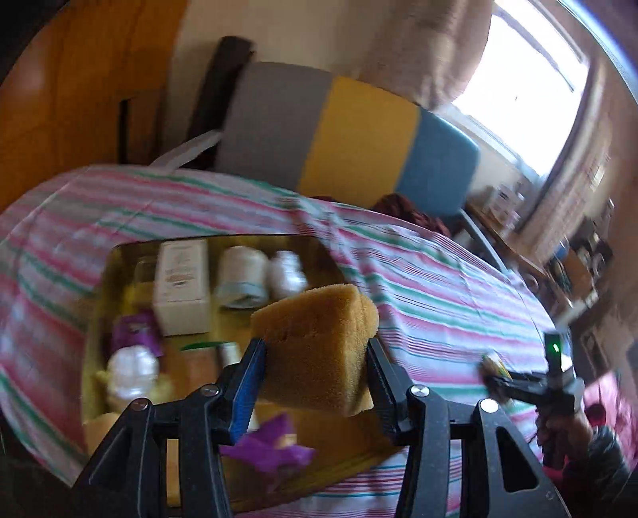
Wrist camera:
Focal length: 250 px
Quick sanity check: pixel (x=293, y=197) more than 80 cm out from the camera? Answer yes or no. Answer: no
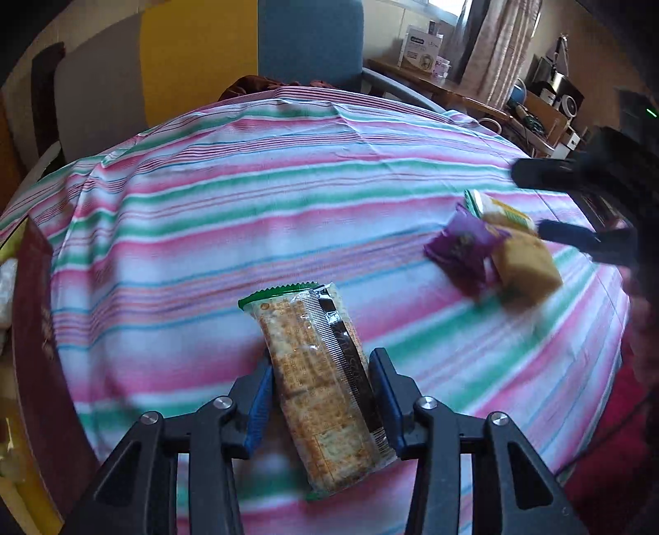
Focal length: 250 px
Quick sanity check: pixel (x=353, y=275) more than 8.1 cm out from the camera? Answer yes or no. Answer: yes
